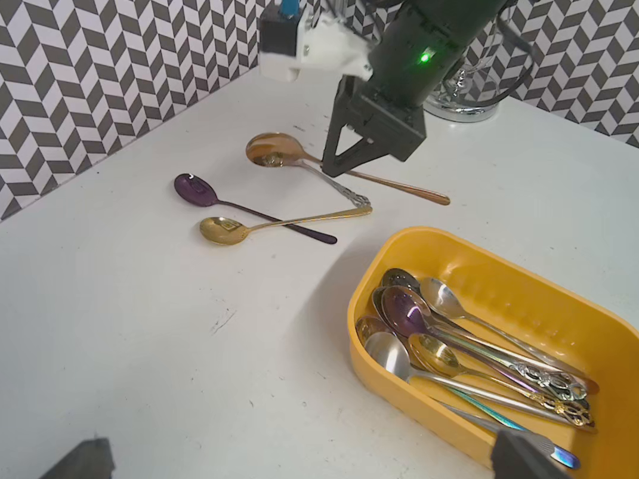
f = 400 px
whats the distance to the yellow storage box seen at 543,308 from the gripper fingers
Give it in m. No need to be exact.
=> 0.38 m
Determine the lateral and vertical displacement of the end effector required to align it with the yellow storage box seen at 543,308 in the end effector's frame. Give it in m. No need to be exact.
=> 0.25 m right, 0.16 m down
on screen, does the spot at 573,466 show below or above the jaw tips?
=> below
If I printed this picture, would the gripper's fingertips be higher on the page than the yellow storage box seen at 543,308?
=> no
